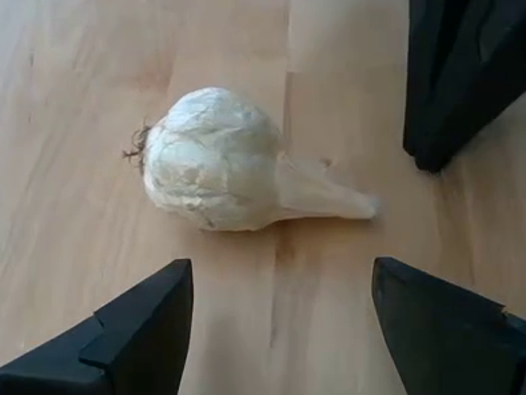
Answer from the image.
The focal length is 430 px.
I'm trying to aim at the garlic bulb — tell me the sideways and up/down shift. Round it.
left by 1 in, up by 1 in
